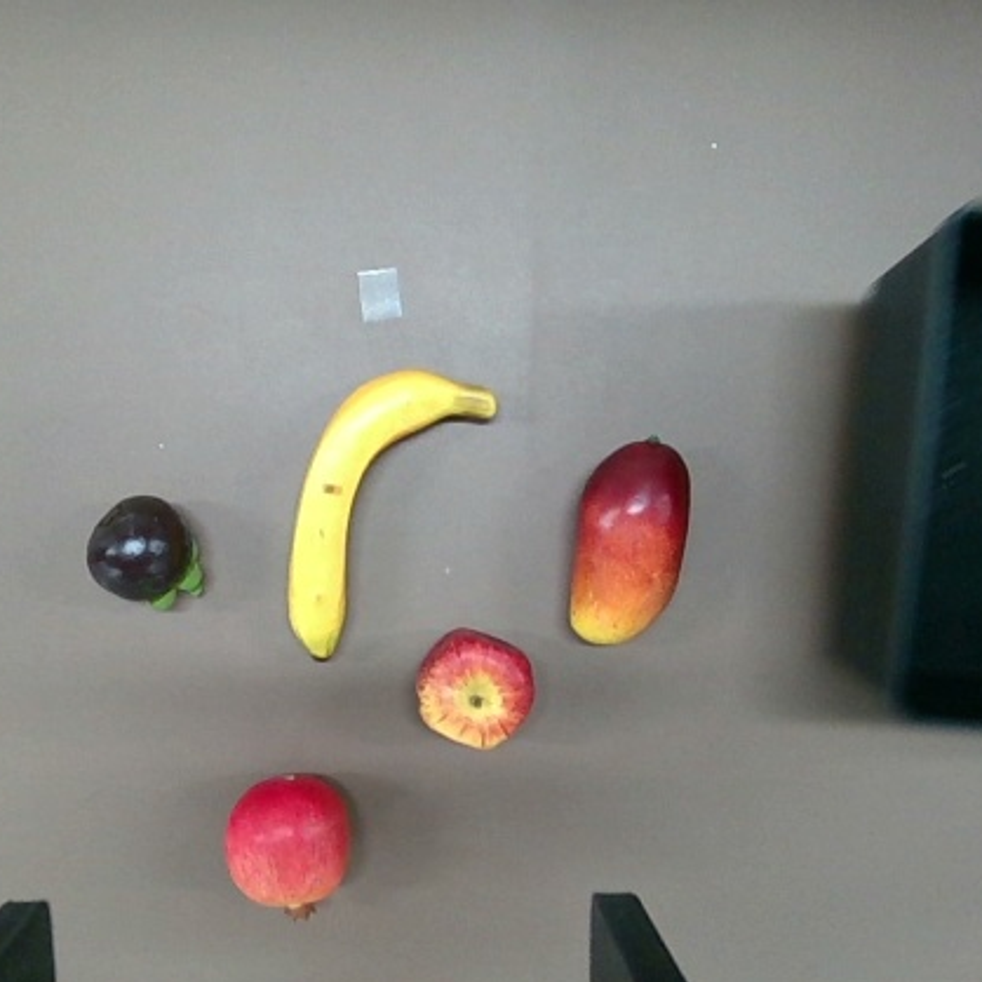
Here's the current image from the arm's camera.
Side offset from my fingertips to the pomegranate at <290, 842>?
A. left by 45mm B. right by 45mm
A

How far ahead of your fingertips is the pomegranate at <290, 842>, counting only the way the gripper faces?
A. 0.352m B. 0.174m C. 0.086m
A

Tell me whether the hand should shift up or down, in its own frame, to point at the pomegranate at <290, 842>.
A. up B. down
B

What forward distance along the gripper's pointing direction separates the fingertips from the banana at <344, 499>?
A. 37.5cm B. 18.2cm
A

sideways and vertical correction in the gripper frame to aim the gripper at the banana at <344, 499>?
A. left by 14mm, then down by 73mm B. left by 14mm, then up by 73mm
B

